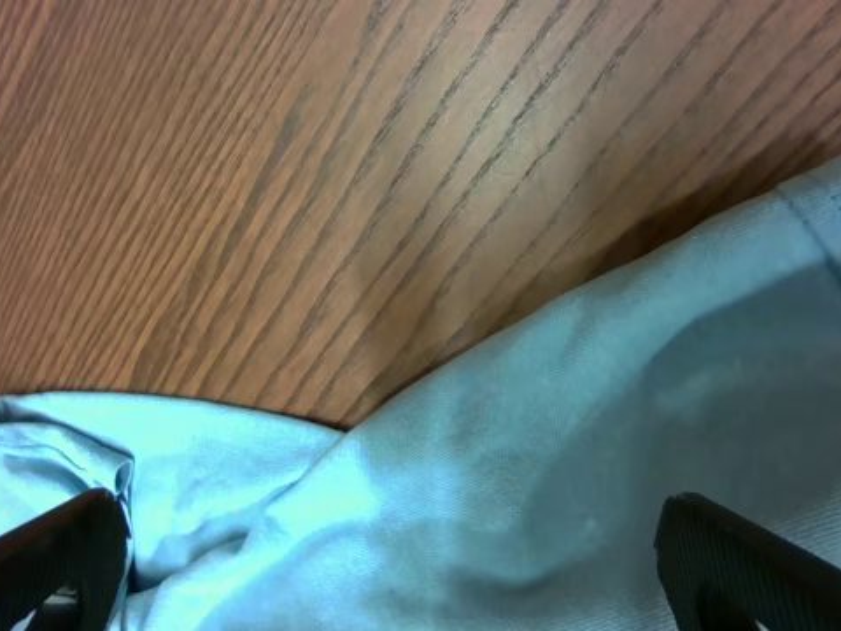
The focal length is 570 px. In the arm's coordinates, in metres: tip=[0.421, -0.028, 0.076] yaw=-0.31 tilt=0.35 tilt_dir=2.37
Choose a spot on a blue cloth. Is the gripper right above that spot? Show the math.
Blue cloth: at (736, 374)
Where the gripper would land: (472, 369)
Error right in the picture: about 0.066 m
Error up in the picture: about 0.008 m
Picture right, in the arm's axes = (cos(yaw), sin(yaw)) = (cos(-0.31), sin(-0.31)) = (0.952, -0.305)
Picture up, in the arm's axes = (-sin(yaw), cos(yaw)) = (0.305, 0.952)
Move = error right * picture right + error up * picture up = 0.066 * (0.952, -0.305) + 0.008 * (0.305, 0.952) = (0.065, -0.013) m
Target = tip + move = (0.421, -0.028) + (0.065, -0.013) = (0.486, -0.041) m
Distance to move = sqrt(0.065^2 + (-0.013)^2) = 0.066 m
Lined up (within 0.02 m)? 0.066 >= 0.02, so no
